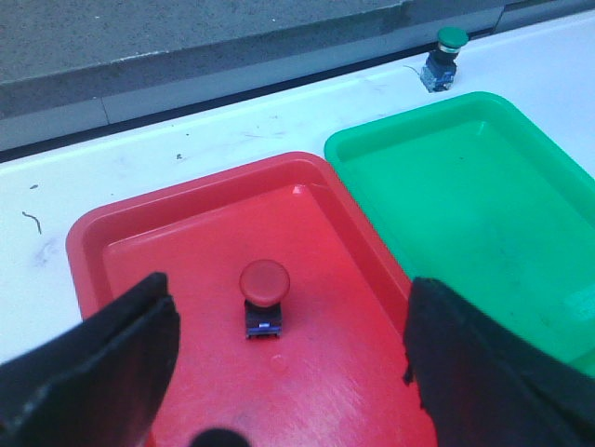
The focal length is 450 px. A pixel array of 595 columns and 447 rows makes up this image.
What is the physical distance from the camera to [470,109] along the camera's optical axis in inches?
22.70

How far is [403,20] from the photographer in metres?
0.580

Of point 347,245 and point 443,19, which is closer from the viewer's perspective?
point 347,245

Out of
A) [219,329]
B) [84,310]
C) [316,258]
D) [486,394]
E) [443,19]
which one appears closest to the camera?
[486,394]

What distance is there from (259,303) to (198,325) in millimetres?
87

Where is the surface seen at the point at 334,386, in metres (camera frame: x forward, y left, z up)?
(0.369, -0.029, -0.147)

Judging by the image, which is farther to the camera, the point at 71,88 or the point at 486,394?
the point at 71,88

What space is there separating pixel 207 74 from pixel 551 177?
0.410 meters

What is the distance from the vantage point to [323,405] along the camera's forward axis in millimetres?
359

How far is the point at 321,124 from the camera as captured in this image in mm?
559

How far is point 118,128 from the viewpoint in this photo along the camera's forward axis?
535 millimetres

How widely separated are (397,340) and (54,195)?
0.361m

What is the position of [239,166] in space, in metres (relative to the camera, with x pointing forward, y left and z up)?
(0.466, 0.060, 0.037)

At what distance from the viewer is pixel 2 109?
0.439 metres

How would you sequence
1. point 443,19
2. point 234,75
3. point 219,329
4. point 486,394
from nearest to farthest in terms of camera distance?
point 486,394
point 219,329
point 234,75
point 443,19

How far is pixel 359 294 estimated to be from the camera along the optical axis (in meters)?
0.420

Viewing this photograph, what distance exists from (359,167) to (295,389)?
256mm

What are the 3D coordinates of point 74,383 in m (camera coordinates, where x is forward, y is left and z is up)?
(0.068, 0.033, -0.026)

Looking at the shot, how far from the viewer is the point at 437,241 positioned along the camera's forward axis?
46.7 centimetres

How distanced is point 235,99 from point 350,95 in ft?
0.490

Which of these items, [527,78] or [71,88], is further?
[527,78]

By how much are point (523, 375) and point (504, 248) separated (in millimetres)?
434

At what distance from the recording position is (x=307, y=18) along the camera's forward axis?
52.3 centimetres
